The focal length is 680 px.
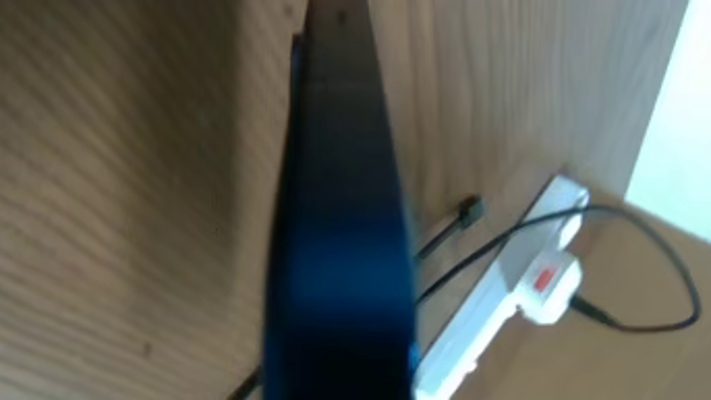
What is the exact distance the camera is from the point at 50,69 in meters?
0.130

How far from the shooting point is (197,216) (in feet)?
0.633

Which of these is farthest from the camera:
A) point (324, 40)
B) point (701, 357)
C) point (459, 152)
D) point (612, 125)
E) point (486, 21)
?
point (701, 357)

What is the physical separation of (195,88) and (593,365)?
826 mm

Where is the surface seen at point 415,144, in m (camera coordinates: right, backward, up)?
(0.025, -0.293, 0.024)

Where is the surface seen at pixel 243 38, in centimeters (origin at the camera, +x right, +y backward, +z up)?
(-2.8, -17.0, 4.0)

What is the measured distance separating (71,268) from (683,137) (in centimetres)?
75.5

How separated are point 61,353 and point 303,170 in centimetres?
13.7

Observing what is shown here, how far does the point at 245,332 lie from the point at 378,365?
20.9 centimetres

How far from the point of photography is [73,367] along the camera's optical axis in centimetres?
18.2

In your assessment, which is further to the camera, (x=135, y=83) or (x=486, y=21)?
(x=486, y=21)

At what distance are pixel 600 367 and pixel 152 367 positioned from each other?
77.6 centimetres

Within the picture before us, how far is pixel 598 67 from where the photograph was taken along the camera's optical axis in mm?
479

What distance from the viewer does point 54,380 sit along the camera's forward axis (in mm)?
178

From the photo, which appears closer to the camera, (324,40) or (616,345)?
(324,40)

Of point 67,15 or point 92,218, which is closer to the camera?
point 67,15

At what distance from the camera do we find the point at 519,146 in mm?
426

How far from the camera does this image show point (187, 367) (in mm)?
233

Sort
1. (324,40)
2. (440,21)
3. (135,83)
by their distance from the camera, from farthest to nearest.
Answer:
(440,21)
(135,83)
(324,40)

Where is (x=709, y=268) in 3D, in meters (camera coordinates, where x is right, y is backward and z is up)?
(0.461, -0.888, -0.090)

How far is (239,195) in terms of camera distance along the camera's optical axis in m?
0.205

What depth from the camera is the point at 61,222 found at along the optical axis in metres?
0.152

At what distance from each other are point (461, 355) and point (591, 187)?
0.313 m
